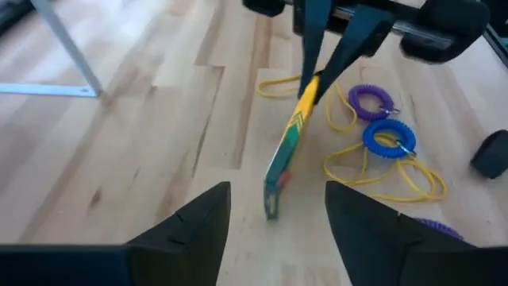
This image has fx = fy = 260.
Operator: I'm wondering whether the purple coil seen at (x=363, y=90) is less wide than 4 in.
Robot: yes
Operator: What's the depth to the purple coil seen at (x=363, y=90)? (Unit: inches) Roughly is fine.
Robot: 12 in
